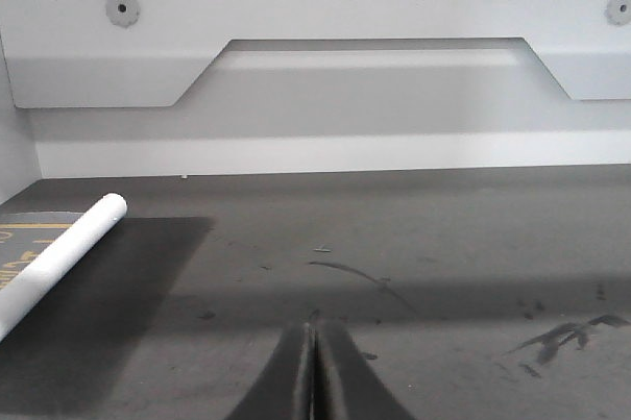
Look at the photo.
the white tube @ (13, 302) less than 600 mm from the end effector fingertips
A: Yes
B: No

A

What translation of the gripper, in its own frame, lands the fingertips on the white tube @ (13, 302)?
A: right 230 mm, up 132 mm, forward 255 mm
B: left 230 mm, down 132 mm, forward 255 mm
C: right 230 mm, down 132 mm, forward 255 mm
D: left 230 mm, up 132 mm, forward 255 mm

B

